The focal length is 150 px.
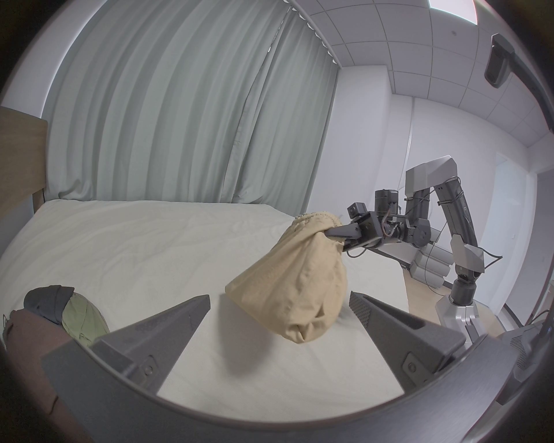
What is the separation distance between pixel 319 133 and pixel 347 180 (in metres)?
0.78

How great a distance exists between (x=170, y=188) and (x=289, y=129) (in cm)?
134.9

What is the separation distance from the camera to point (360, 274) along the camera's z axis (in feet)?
2.06

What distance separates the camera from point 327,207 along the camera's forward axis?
214.4 cm

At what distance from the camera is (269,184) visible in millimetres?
1680

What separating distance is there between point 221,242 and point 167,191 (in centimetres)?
72.8

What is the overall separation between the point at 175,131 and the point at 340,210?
6.996 feet

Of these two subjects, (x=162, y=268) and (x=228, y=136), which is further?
(x=228, y=136)

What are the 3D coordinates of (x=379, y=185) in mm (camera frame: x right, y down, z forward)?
(1669, -603, 2103)

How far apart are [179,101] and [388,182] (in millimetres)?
2809

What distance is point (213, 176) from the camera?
1213 millimetres

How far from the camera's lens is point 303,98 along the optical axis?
1461 mm

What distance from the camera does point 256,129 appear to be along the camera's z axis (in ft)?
4.17

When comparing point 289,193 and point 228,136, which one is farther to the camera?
point 289,193

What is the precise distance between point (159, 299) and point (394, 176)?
9.651ft

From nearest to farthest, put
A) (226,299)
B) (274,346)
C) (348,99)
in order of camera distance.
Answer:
(274,346)
(226,299)
(348,99)

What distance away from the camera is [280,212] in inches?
60.81

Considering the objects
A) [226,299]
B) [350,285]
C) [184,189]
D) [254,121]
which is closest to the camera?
[226,299]

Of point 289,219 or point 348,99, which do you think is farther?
point 348,99

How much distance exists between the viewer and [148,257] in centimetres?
36.7

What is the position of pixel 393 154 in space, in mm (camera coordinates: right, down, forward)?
(1931, -1118, 1965)

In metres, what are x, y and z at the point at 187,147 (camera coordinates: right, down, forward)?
(-0.650, -0.548, 0.927)

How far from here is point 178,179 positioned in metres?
0.98
